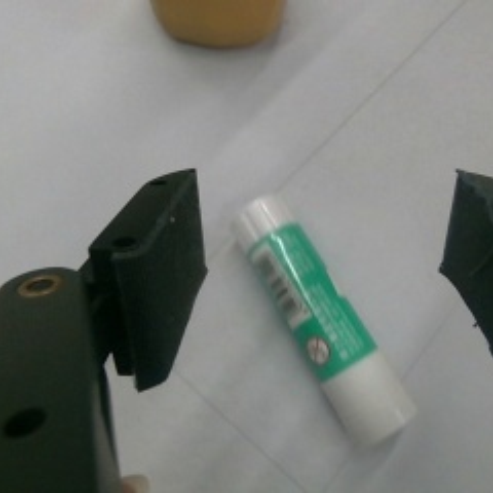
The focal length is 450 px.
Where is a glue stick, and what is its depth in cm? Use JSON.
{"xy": [376, 409], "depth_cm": 15.0}
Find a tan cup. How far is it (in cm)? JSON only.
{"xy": [206, 23], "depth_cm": 20.6}
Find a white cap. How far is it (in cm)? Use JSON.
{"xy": [268, 214], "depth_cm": 17.0}
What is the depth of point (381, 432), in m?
0.148
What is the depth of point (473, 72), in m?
0.234
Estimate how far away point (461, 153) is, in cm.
21.6
